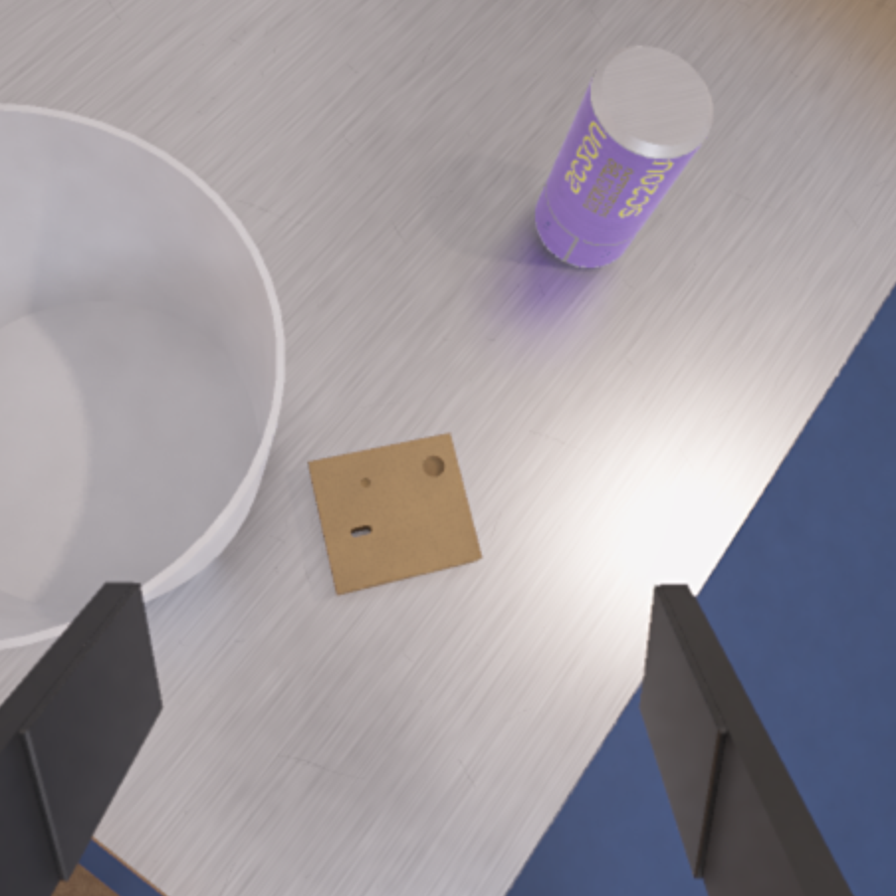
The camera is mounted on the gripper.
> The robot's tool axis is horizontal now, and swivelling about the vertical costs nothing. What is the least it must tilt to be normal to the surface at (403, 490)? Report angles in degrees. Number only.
90
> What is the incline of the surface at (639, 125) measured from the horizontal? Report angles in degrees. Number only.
1
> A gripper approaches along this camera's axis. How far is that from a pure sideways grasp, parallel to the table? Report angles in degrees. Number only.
73
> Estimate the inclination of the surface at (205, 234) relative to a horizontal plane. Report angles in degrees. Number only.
82
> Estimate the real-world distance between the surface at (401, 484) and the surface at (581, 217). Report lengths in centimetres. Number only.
18.7
